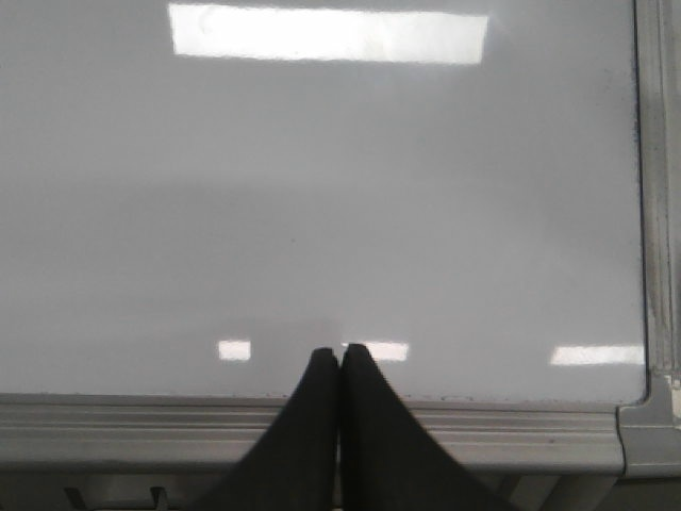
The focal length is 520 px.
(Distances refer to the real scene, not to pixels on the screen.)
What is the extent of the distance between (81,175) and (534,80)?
0.155 m

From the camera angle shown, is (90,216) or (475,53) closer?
(90,216)

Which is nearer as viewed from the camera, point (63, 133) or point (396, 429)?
point (396, 429)

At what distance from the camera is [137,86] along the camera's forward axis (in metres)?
0.166

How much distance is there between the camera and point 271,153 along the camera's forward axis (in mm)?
172

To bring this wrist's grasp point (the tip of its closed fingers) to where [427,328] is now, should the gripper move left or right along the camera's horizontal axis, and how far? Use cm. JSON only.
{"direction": "right", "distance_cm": 2.7}

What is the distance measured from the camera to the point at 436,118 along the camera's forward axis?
18.1 centimetres

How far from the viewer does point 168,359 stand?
0.534 ft

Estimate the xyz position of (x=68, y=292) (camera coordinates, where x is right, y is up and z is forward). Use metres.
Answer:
(-0.081, -0.015, 0.160)

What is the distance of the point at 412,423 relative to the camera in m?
0.081

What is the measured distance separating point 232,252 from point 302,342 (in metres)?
0.036

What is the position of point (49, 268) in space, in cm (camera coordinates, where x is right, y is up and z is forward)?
(-8.7, -0.8, 15.9)

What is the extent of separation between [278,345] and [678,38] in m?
0.182

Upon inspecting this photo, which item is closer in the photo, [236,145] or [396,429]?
[396,429]

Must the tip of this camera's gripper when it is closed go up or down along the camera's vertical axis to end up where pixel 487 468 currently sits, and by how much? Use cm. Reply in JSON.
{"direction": "down", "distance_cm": 3.8}

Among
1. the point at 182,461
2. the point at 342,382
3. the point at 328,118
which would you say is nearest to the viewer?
the point at 342,382

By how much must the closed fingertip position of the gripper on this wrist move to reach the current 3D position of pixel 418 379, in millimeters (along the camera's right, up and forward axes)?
(24, -13, 55)

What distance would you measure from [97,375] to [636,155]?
195 millimetres

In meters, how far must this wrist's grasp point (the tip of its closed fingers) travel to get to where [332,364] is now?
0.017

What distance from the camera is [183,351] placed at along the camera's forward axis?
6.44 inches

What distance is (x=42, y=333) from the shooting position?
15.8 cm

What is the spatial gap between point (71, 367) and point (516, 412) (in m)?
0.140

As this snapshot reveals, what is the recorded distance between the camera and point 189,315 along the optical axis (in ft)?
0.539

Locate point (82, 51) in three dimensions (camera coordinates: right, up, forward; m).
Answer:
(-0.079, 0.060, 0.164)

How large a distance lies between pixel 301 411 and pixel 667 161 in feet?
0.558

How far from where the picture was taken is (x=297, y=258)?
6.70 inches

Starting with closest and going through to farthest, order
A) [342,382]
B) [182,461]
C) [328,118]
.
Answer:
[342,382] < [182,461] < [328,118]
